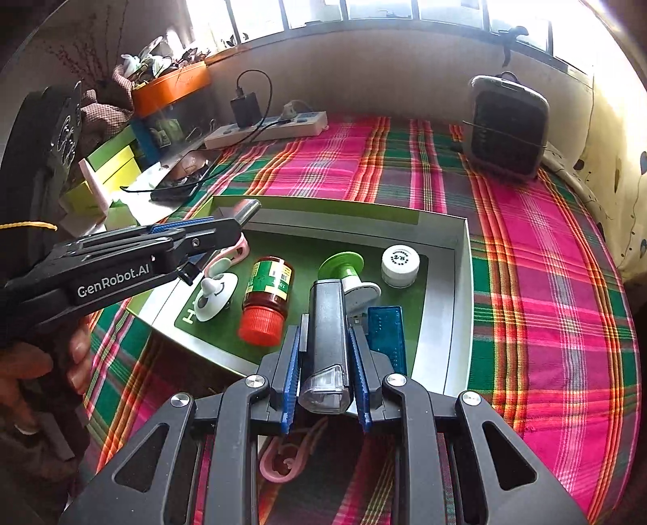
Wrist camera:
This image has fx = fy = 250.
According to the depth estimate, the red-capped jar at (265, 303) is 15.1 cm from the camera.
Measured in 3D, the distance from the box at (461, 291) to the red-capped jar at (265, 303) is 12.9 cm.
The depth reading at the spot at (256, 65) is 42.7 cm.
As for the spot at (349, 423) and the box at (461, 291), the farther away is the box at (461, 291).
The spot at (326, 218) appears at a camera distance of 21.1 cm.
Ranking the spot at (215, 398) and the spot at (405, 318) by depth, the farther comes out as the spot at (405, 318).
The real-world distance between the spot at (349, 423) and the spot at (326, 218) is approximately 16.0 cm.
